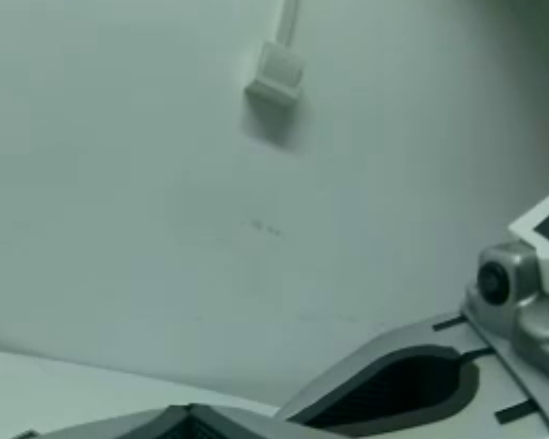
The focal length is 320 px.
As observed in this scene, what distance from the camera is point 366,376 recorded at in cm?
15.3

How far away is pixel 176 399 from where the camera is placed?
463mm

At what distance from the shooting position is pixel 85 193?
446 millimetres

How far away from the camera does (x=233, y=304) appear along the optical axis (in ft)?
1.882

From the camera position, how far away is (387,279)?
29.74 inches

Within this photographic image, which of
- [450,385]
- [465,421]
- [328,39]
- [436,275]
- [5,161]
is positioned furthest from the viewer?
[436,275]

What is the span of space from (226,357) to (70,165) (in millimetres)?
448

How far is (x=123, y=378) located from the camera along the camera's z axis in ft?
1.506

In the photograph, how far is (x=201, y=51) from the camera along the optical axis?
20.56 inches

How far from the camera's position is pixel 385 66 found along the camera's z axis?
72.2 centimetres

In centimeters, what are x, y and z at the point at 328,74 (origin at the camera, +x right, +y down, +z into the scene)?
(11.7, -29.5, 64.6)

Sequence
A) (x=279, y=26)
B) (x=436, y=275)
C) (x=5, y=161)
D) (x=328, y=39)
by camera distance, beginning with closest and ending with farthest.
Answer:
(x=5, y=161)
(x=279, y=26)
(x=328, y=39)
(x=436, y=275)

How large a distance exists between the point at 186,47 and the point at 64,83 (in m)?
0.216

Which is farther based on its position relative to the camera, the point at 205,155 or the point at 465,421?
the point at 205,155

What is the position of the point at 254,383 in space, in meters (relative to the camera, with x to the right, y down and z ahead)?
(-0.031, 0.333, 0.603)

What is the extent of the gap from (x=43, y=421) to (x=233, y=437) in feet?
1.279

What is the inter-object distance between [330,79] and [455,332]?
24.05 inches

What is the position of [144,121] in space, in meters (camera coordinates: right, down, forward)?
(-0.206, -0.166, 0.484)

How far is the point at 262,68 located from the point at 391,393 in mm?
518

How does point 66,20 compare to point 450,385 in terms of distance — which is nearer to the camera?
point 450,385

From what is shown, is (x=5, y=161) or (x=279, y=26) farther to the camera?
(x=279, y=26)

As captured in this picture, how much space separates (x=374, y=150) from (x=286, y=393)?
0.562 metres

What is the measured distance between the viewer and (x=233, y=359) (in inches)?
22.80
